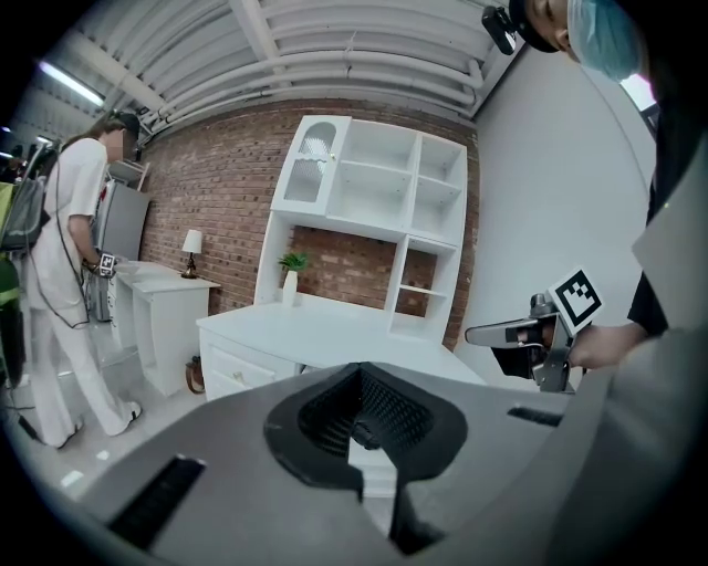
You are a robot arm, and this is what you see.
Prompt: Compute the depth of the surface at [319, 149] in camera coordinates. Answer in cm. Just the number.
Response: 77.0

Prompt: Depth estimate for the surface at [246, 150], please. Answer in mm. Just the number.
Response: 1107

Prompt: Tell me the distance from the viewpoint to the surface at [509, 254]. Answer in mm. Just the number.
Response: 780

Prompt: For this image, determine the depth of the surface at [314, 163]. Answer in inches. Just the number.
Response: 30.4

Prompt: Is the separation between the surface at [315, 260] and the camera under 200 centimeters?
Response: yes

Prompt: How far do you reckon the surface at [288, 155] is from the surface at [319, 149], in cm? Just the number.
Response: 18.0

